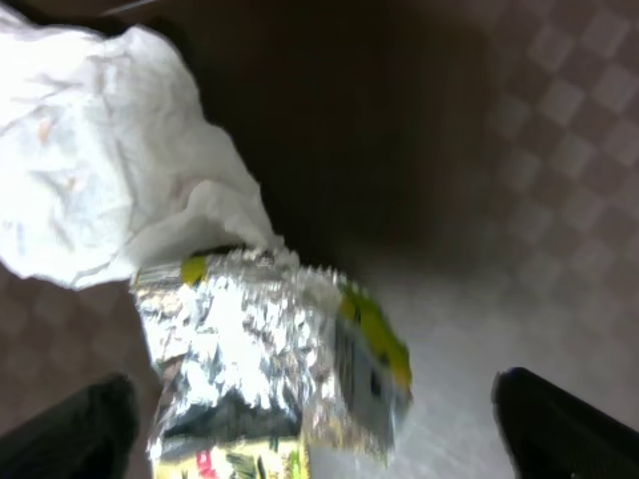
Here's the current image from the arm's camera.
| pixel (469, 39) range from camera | 14.2 cm. |
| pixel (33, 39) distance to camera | 12.6 cm. |
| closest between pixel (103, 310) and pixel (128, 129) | Pixel (128, 129). |
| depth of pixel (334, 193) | 14.8 cm. |
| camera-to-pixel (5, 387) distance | 15.8 cm. |
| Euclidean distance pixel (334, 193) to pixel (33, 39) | 10.2 cm. |
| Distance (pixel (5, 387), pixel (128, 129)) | 11.0 cm. |
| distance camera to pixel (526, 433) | 8.5 cm. |
